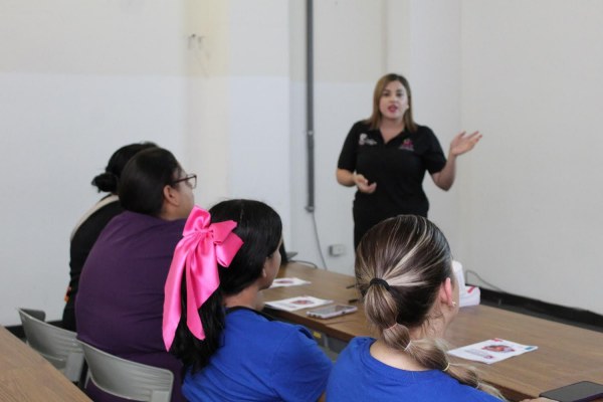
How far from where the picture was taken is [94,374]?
2.59m

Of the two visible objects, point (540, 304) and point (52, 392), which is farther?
point (540, 304)

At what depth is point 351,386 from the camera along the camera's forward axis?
5.23 feet

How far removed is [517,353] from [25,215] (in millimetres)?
3535

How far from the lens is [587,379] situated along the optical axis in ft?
7.00

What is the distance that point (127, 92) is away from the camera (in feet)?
17.3

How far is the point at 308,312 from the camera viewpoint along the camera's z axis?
2998 millimetres

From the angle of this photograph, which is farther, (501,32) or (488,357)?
(501,32)

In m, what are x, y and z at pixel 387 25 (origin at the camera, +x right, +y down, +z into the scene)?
(0.67, -1.36, 6.20)

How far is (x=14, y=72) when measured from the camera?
16.1ft

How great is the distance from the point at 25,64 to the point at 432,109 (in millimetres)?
2995

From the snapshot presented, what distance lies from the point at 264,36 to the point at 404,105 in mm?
1420

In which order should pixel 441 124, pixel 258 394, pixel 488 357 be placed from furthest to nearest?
1. pixel 441 124
2. pixel 488 357
3. pixel 258 394

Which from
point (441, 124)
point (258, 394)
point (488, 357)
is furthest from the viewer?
point (441, 124)

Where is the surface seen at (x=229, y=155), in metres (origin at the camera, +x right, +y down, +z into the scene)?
(-0.48, -0.30, 5.34)

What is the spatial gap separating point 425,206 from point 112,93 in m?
2.19

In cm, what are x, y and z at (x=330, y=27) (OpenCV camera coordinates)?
(21, -129, 598)

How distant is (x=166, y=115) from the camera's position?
546 cm

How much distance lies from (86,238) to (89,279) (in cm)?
64

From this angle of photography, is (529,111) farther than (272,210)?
Yes

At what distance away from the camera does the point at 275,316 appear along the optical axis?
312 cm

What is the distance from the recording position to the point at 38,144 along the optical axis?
5.00 m

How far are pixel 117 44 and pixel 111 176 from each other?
195 centimetres
